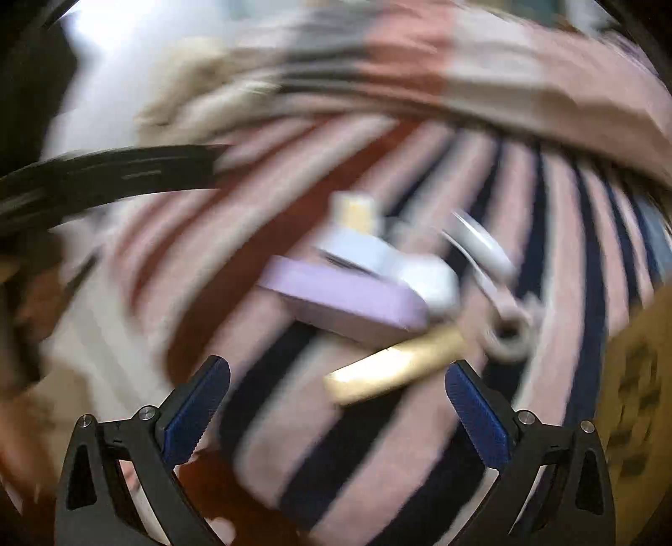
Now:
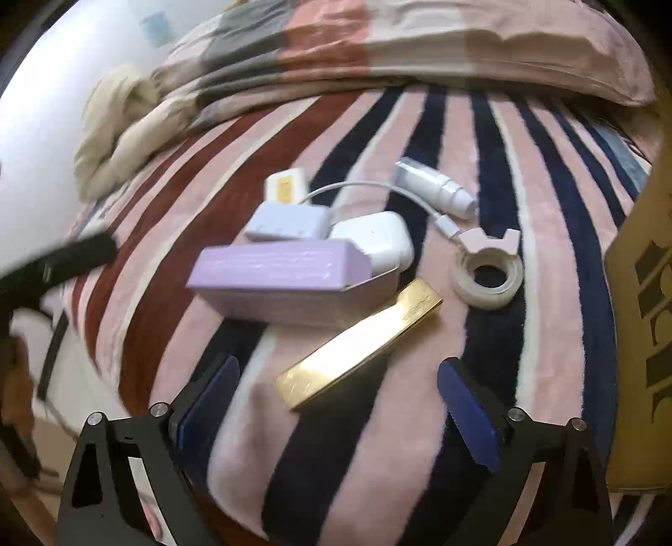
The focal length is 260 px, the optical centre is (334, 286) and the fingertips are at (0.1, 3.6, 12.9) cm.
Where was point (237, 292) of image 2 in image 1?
[311, 305]
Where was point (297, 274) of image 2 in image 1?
[366, 305]
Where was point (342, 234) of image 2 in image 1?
[400, 272]
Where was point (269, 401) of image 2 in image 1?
[315, 395]
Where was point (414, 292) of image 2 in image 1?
[448, 336]
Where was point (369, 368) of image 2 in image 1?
[399, 386]
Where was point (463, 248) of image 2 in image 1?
[494, 307]
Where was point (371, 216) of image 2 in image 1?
[425, 262]
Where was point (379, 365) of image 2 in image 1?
[407, 386]
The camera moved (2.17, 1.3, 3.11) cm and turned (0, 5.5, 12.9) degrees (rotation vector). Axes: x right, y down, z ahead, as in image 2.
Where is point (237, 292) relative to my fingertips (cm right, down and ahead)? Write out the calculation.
In image 1: (311, 305)
Lens distortion: too large to triangulate
Estimated depth ~ 11.9 cm
Right of the camera ~ -4.7 cm
Down from the camera ~ 0.3 cm
Offset = (right, down, depth) - fingertips = (-4.7, 0.3, 11.9) - (0.1, 3.6, 12.9) = (-4.8, -3.3, -1.0) cm
Would the fingertips close on that exact spot? no
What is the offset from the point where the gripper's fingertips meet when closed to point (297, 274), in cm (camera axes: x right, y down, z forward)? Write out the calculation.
In image 1: (366, 305)
Lens distortion: small
With the camera's turn undone = (366, 305) rotated by (0, -5.5, -12.9) degrees = (344, 300)
Shift in x = 344 - 297 = 47 px
Pixels from centre = 344 - 334 = 10 px
Depth = (focal length * move right - pixels from centre * move ahead) / shift = (260 * 2.17 - 10 * 3.11) / 47 = (564.2 - 31.1) / 47 = 533.1 / 47 = 11.3 cm
Right of the camera = (x - centre x) * depth / focal length = (297 - 334) * 11.3 / 260 = -1.6 cm
Down from the camera = (y - centre y) * depth / focal length = (274 - 286) * 11.3 / 260 = -0.5 cm
Offset = (right, down, depth) - fingertips = (-1.6, -0.5, 11.3) - (0.1, 3.6, 12.9) = (-1.7, -4.1, -1.6) cm
Would the fingertips close on that exact spot? no
